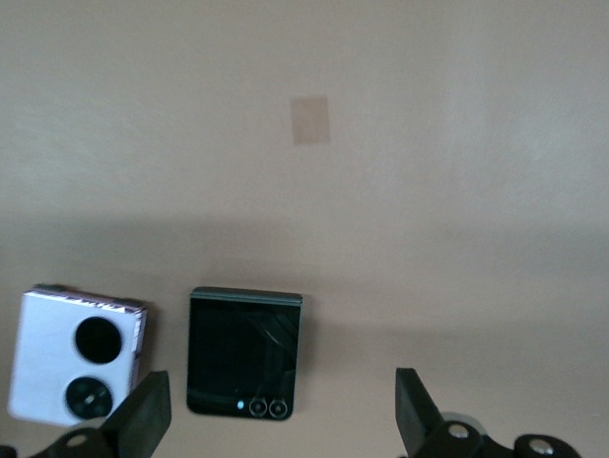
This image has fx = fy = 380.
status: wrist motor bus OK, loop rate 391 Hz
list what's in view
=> Two folded phones, a small tan square on a pale surface, and black gripper fingers at the bottom edge.
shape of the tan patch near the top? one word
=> Square
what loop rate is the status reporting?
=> 391 Hz
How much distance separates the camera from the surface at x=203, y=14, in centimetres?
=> 23.9 centimeters.
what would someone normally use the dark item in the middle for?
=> It looks like a folded flip phone, normally used for calls, messages and apps.
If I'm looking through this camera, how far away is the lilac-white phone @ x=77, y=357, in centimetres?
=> 24.7 centimeters.
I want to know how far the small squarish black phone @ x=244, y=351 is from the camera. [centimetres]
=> 24.4 centimeters.
